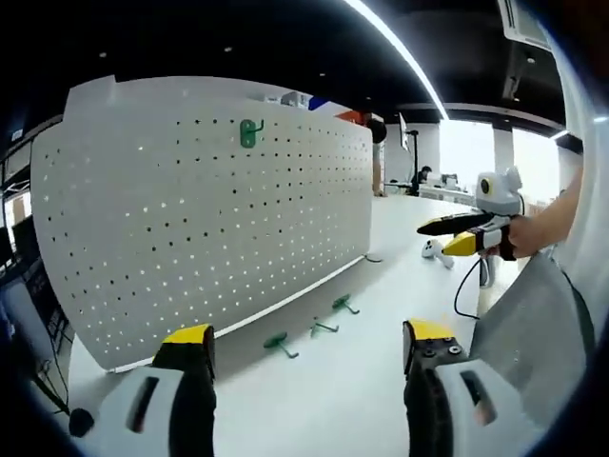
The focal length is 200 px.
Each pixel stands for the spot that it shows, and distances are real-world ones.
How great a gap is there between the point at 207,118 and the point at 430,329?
313 millimetres

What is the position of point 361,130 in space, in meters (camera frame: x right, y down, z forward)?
(0.138, -0.259, 0.456)

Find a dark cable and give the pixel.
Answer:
[461, 287]

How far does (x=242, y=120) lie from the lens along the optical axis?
9.85 inches

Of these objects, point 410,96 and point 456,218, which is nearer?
point 456,218

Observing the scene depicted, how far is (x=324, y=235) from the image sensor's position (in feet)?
1.415

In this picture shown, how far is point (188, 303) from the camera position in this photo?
0.816 ft

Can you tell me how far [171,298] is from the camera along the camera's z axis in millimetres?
229

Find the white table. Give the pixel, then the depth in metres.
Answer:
(314, 400), 0.187 metres

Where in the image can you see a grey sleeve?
[533,319]

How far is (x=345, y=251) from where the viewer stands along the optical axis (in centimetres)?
50.7

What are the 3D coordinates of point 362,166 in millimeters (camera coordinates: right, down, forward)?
(141, -170, 485)

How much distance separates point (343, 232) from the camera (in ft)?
1.580

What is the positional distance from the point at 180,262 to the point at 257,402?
21.2 cm

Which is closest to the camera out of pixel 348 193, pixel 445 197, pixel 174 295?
pixel 174 295

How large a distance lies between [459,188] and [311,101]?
312.5 cm

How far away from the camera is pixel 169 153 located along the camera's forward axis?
0.636ft

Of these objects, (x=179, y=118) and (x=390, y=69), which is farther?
(x=390, y=69)

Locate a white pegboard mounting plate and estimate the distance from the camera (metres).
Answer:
[200,219], 0.244 metres

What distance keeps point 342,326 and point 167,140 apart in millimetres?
387

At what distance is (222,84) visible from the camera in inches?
80.27
